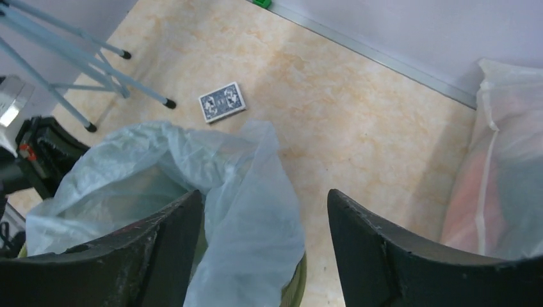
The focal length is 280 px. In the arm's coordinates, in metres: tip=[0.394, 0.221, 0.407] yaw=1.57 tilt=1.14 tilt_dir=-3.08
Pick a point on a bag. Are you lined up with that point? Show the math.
Bag: pixel (157, 160)
Going straight down, the gripper lands at: (278, 206)
Offset right in the picture: about -0.126 m
Offset up in the picture: about 0.049 m
Picture right, in the arm's axes = (cos(yaw), sin(yaw)) = (cos(1.57), sin(1.57)) = (0.001, 1.000)
Picture up, in the arm's axes = (-sin(yaw), cos(yaw)) = (-1.000, 0.001)
Move = offset right * picture right + offset up * picture up = -0.126 * (0.001, 1.000) + 0.049 * (-1.000, 0.001) = (-0.049, -0.126) m
Goal = tip + move = (0.394, 0.221) + (-0.049, -0.126) = (0.345, 0.095) m
Length of the move = sqrt((-0.049)^2 + (-0.126)^2) = 0.135 m
Lined up (within 0.02 m)? 0.135 >= 0.02, so no
